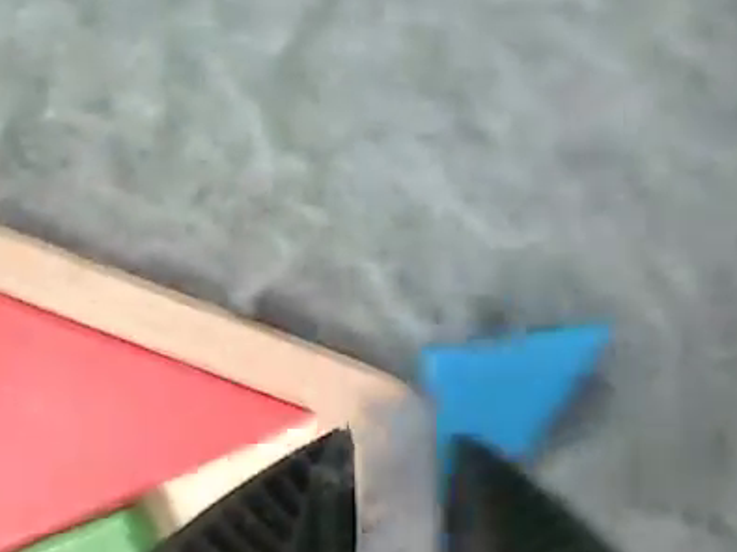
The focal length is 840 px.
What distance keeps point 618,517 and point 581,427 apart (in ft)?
0.062

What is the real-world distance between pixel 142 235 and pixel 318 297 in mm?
34

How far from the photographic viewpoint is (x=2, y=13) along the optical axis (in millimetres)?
156

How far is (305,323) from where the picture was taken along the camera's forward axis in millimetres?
158

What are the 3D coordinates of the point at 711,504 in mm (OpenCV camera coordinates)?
(66, 44, 159)

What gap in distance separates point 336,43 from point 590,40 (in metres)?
0.046

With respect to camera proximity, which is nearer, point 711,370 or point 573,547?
point 573,547

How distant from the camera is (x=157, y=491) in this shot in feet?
0.510

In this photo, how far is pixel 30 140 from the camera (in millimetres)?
157

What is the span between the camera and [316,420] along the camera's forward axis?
14.9 cm

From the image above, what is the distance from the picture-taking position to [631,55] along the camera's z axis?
0.156m

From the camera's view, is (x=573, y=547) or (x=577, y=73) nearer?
(x=573, y=547)

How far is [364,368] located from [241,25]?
66 millimetres

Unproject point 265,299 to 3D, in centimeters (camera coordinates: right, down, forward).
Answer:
(-1.9, 0.4, 15.8)

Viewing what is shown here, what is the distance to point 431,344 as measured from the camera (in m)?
0.158

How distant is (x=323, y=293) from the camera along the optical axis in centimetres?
15.8

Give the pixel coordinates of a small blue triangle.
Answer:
[508,383]
